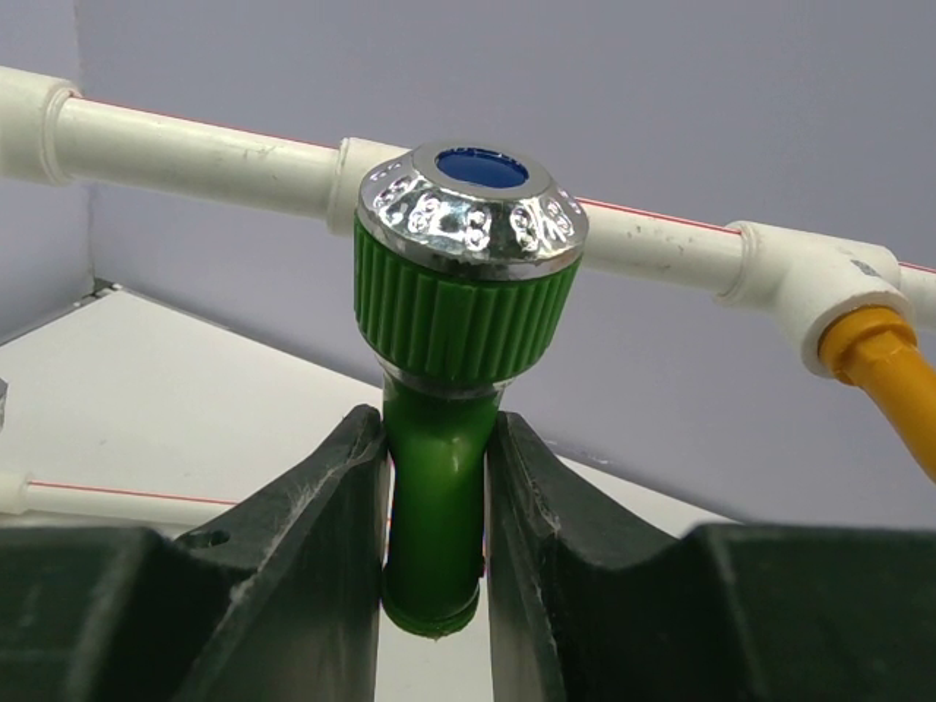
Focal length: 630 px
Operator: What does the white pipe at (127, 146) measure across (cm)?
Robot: 2.3 cm
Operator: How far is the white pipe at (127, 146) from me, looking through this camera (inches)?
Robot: 7.6 in
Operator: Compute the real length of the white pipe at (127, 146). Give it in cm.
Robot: 8.4 cm
